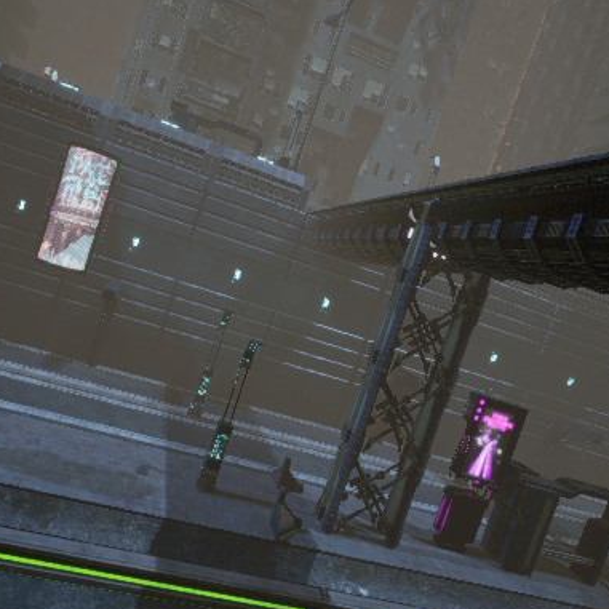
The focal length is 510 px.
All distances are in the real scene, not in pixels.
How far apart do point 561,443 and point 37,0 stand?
243ft

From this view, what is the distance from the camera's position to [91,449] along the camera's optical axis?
58.1ft

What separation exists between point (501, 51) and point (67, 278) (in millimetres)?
71340

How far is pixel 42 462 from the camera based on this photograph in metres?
15.6

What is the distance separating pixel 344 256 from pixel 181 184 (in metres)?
9.98

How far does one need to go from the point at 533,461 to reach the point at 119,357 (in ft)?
93.4

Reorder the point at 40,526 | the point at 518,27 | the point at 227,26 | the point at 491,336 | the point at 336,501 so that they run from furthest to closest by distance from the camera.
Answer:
the point at 518,27 → the point at 227,26 → the point at 491,336 → the point at 336,501 → the point at 40,526

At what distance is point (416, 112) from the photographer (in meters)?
46.1

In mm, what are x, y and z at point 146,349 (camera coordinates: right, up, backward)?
(-9171, -2559, -28746)

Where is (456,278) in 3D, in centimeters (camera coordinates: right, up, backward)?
(940, 163, -3311)

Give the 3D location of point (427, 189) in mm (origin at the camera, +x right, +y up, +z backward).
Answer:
(3849, 3678, -16660)

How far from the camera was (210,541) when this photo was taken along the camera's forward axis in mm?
15453

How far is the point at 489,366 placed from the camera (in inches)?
1370

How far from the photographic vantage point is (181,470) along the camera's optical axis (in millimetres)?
18662

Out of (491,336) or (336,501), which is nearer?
(336,501)

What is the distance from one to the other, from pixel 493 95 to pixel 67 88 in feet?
207

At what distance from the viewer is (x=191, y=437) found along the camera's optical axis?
73.1 feet

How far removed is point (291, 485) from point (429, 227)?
36.6ft

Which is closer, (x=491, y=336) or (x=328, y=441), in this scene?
(x=328, y=441)

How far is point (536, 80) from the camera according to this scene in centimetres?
5726

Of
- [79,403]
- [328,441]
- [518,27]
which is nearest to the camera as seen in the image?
[79,403]

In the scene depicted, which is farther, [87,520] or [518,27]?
[518,27]

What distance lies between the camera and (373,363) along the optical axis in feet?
60.5
